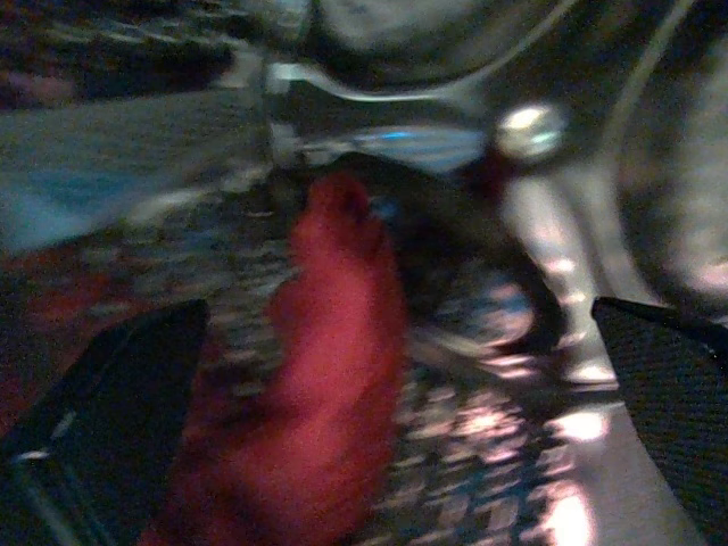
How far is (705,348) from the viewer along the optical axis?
7.3cm

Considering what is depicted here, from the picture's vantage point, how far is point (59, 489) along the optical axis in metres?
0.056

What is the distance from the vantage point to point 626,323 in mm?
93

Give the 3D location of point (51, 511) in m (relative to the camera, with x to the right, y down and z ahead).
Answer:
(-0.039, 0.031, 0.056)

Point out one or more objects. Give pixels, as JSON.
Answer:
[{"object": "coral-red garment", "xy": [329, 386]}]

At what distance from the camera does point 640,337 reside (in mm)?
88

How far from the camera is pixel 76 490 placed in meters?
0.058

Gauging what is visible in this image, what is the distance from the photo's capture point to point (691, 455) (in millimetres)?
77

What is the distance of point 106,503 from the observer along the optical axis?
6.4cm

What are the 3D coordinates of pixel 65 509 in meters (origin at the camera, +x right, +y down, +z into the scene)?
(-0.039, 0.031, 0.057)

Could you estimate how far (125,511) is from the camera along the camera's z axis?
0.222 feet
